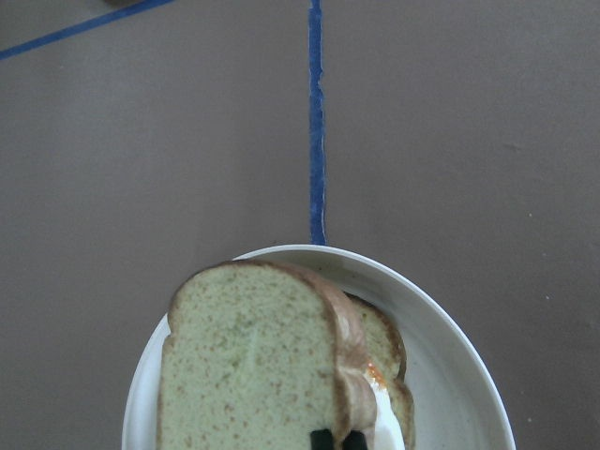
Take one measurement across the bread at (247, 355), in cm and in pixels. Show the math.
Actual size ~ 7.6 cm
Endpoints: (163, 355), (366, 355)
Size in pixels = 366 - 163 = 203 px
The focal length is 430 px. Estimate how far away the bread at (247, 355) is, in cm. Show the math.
Depth = focal length * actual size / size in pixels = 430 * 7.6 / 203 = 16.1 cm
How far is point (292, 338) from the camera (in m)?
0.144
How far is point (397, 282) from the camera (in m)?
0.211
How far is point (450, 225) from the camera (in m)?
0.233
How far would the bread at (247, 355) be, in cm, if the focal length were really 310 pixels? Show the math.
Depth = focal length * actual size / size in pixels = 310 * 7.6 / 203 = 11.6 cm
